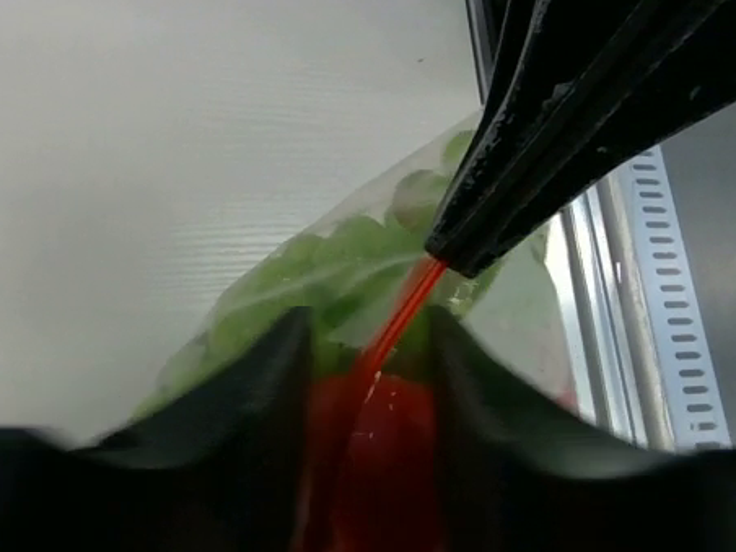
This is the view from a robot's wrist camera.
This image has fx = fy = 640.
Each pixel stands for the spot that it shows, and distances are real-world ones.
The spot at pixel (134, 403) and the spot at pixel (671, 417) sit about 31.2 cm from each other.
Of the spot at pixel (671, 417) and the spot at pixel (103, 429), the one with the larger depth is the spot at pixel (671, 417).
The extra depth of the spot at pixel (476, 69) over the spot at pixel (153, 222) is 8.3 cm.
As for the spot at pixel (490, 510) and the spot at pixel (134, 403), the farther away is the spot at pixel (134, 403).
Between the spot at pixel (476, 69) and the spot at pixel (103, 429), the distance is 32.4 cm.
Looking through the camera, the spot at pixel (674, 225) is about 43.5 cm away.
